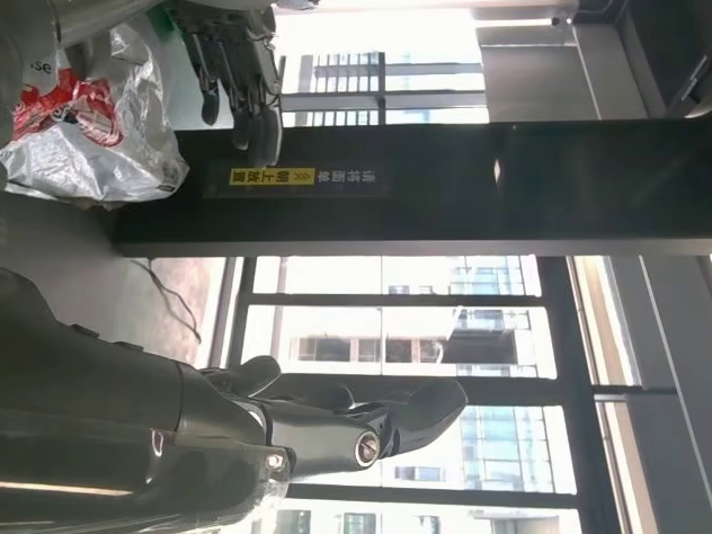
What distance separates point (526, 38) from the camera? 386 centimetres
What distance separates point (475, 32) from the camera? 400 centimetres
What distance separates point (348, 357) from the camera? 353 centimetres
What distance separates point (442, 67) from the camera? 406 centimetres
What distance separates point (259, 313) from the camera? 375 centimetres
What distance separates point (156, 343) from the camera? 68 centimetres
